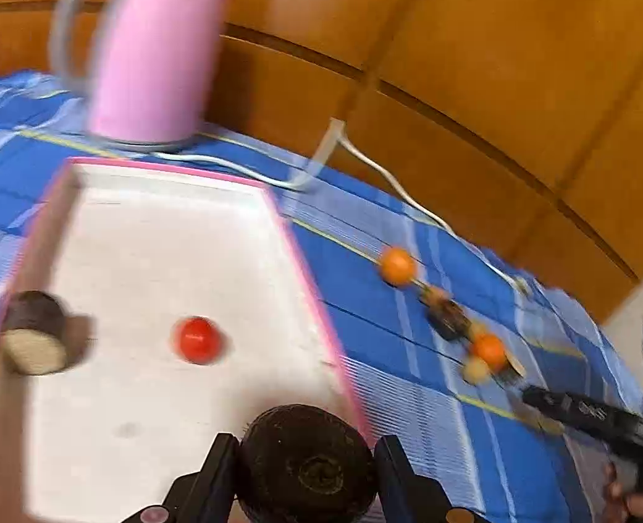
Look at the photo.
**How far away from the viewer does the point at (x=556, y=172) sit? Measure in millimetres.**
576

**Estimate the distance that separates the pink-rimmed tray at (x=309, y=290) and the pink kettle at (x=155, y=46). Measure in millimetres.**
300

**how far is the small red fruit at (x=199, y=339) from the point at (x=330, y=319) in real life
Measure in millimetres.**
126

**camera to the pink-rimmed tray at (x=309, y=290) distance pls
Measure in millimetres.**
255

